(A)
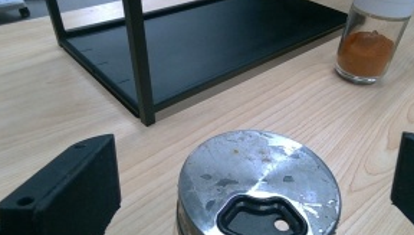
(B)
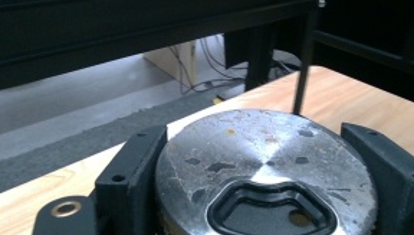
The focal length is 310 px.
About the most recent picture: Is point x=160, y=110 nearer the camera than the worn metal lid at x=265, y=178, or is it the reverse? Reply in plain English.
The worn metal lid at x=265, y=178 is nearer the lens.

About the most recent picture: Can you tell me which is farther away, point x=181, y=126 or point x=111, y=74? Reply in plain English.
I think point x=111, y=74.

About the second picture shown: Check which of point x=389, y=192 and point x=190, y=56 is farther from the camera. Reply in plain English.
Point x=190, y=56, I'd say.

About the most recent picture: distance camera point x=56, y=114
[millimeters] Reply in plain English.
The depth is 1831 mm.

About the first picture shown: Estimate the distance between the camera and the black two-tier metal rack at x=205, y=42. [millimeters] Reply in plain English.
It's 488 mm away.

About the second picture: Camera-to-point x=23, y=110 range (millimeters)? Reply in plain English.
It's 1868 mm away.

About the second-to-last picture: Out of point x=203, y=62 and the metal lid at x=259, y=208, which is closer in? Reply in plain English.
That's the metal lid at x=259, y=208.

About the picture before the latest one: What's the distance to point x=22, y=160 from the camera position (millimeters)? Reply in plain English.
Looks like 300 mm.

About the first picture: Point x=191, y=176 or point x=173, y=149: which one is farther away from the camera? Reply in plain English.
Point x=173, y=149.

